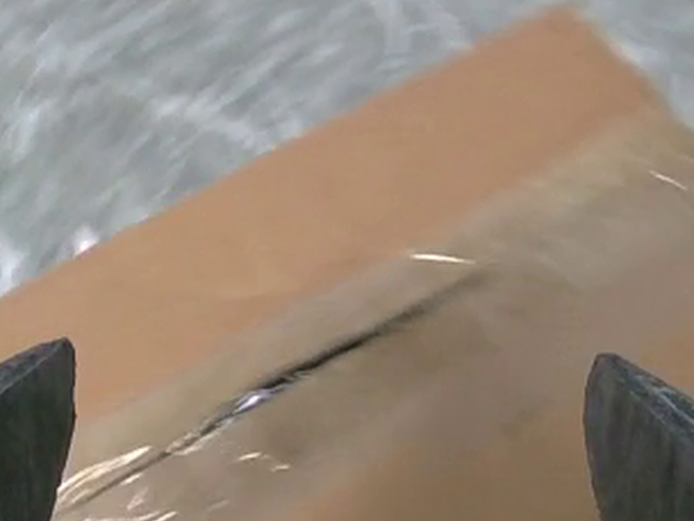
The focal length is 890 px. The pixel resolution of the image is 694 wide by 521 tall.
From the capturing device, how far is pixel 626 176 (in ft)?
0.933

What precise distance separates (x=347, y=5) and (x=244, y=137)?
0.098 meters

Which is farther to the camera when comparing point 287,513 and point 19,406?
point 287,513

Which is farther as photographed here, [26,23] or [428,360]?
[26,23]

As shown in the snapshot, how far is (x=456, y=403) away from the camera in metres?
0.257

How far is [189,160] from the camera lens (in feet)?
1.465

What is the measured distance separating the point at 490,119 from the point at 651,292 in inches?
3.20

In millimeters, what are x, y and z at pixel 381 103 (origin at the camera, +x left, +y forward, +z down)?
(-12, 314, -55)

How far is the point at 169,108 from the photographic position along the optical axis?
46.5 centimetres

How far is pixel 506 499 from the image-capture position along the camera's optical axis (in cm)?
24.3

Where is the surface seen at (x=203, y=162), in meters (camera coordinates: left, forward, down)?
(0.071, 0.444, -0.048)

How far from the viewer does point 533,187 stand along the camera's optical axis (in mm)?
288

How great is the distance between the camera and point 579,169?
0.289 meters

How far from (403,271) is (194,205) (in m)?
0.077

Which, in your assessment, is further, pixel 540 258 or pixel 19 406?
pixel 540 258

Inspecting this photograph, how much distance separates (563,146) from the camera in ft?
0.963

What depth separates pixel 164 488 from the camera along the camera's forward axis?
258 mm

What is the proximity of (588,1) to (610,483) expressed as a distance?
1.238 ft

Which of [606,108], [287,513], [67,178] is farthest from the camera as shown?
[67,178]

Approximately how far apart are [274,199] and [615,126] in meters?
0.116

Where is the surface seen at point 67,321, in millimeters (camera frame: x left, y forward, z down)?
(91, 290, 20)

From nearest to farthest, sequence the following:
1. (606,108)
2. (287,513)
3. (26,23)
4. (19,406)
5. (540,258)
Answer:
(19,406) < (287,513) < (540,258) < (606,108) < (26,23)

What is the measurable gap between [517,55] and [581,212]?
6.8cm
